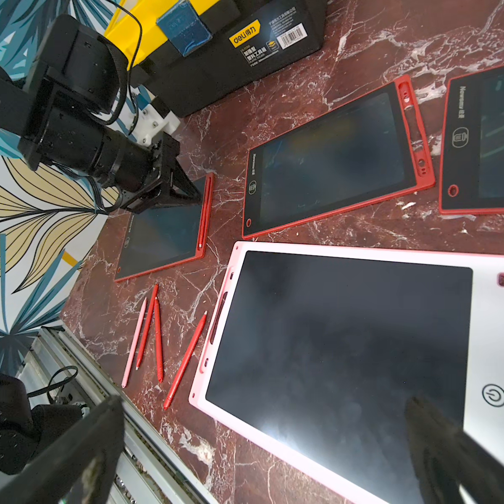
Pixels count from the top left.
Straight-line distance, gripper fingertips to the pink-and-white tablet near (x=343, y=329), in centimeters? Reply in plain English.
The Euclidean distance from the gripper fingertips to the pink-and-white tablet near (x=343, y=329) is 18.0 cm.

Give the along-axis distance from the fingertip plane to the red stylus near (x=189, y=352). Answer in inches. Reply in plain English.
In the gripper's forward direction, the gap from the tips to the red stylus near (x=189, y=352) measures 7.8 in.

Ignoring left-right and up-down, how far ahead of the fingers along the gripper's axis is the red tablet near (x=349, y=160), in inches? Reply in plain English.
Along the tool axis, the red tablet near (x=349, y=160) sits beyond the tool tip by 10.6 in.

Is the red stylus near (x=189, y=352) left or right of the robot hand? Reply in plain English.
The lateral correction needed for the red stylus near (x=189, y=352) is to the left.

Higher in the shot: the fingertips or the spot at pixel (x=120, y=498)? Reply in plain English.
The fingertips are higher in the shot.

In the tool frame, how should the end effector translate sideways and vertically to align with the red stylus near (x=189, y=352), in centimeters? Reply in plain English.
Aligning the claw with the red stylus near (x=189, y=352) in the gripper frame takes 9.2 cm left and 17.8 cm down.

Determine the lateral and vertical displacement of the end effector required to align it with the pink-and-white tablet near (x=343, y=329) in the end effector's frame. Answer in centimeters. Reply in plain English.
The in-plane displacement from the gripper axis to the pink-and-white tablet near (x=343, y=329) amounts to 7.2 cm right and 9.0 cm down.

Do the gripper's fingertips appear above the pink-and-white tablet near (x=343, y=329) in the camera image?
No.

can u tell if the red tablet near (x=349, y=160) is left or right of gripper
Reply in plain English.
Relative to the end effector, the red tablet near (x=349, y=160) falls on the right.

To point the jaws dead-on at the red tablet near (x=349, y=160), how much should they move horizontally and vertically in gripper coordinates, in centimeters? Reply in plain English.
In the gripper's own frame, pointing the fingers straight at the red tablet near (x=349, y=160) calls for a shift of 9.7 cm right and 2.7 cm up.

